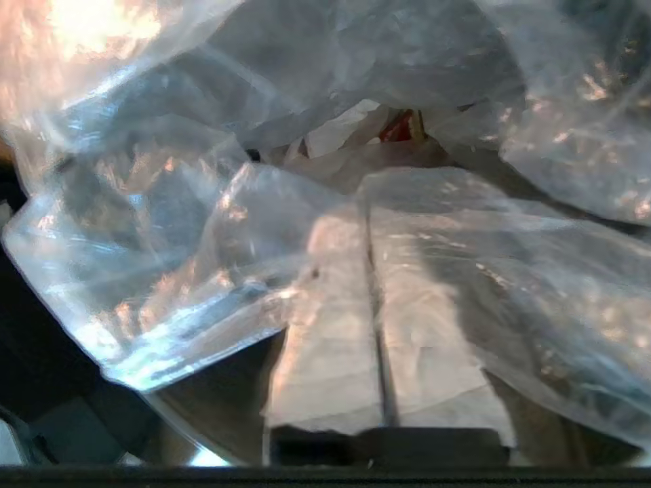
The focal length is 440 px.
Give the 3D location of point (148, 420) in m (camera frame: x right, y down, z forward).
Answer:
(-0.242, 0.241, 0.590)

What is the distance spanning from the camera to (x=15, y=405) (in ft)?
1.207

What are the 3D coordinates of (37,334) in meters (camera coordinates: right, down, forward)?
(-0.270, 0.085, 0.406)

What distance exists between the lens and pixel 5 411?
1.188ft

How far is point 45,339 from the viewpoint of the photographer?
1.349 feet

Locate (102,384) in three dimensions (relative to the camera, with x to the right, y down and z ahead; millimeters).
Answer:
(-236, 148, 457)

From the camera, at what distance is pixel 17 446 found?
377 mm

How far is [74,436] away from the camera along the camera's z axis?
429mm

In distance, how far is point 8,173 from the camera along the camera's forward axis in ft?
1.651

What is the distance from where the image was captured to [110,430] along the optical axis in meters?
0.495

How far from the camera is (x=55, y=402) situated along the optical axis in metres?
0.399

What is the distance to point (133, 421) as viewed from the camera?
0.550m
